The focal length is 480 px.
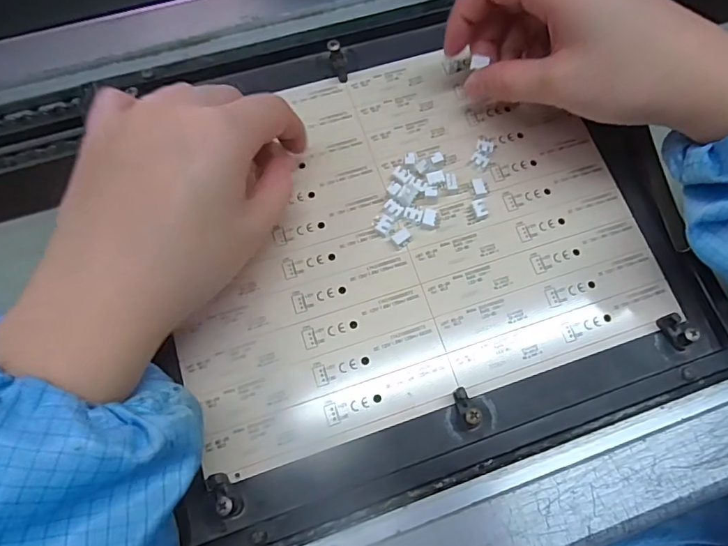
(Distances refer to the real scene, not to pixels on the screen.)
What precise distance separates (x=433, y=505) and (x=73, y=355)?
0.161 m

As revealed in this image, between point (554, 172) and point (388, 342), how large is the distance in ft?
0.463

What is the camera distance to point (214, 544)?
21.7cm

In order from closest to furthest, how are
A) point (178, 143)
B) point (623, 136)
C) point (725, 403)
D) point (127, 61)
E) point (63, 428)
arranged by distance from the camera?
point (63, 428) → point (178, 143) → point (725, 403) → point (623, 136) → point (127, 61)

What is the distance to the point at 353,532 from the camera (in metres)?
0.219

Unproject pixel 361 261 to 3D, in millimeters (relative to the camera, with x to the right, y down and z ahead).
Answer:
(0, -6, 268)

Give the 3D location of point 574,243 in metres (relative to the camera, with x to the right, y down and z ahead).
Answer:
(0.121, -0.017, 0.266)

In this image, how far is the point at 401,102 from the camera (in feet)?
0.992

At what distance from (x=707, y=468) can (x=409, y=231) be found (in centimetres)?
19.0

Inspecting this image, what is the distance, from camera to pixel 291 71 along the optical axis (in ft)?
1.021

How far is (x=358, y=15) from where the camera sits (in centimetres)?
32.0

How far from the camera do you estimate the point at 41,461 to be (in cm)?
14.5

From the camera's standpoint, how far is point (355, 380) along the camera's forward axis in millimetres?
247

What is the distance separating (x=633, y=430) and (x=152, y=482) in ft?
0.695

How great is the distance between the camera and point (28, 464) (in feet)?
0.473

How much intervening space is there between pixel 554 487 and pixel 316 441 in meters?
0.115

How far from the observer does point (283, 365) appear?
0.252 meters

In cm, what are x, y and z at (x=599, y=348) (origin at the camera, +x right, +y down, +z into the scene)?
(12.5, 4.0, 24.5)

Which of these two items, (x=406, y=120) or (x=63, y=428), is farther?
(x=406, y=120)

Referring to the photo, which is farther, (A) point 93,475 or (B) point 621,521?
(B) point 621,521

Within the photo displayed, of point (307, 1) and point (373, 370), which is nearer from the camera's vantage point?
point (373, 370)

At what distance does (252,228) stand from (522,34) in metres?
0.186

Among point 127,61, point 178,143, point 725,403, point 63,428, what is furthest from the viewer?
point 127,61
